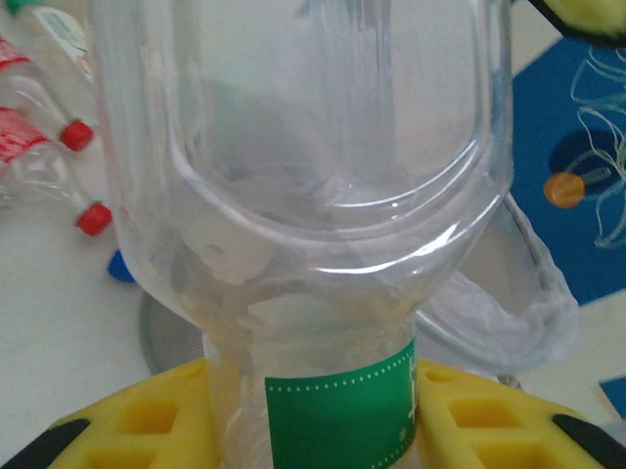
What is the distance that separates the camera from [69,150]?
41.6 centimetres

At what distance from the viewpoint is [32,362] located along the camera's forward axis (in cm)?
30.0

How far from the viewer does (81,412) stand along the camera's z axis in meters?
0.07

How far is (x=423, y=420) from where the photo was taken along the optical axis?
2.67 inches

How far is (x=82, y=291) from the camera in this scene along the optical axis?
350 millimetres

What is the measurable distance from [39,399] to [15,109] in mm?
277

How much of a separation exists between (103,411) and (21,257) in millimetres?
347

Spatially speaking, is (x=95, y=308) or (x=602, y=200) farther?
(x=602, y=200)

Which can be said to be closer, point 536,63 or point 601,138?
point 601,138

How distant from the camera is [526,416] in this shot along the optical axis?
0.208 ft

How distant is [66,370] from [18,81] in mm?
277

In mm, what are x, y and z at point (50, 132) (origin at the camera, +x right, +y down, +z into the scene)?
(-269, -104, 389)

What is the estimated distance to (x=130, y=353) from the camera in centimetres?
34.7

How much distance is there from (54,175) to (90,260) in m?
0.09

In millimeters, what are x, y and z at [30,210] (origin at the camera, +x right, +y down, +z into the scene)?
(-267, -22, 359)

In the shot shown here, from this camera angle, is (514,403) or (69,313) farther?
(69,313)

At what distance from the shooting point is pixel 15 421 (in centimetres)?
27.6

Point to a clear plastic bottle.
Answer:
(313, 195)
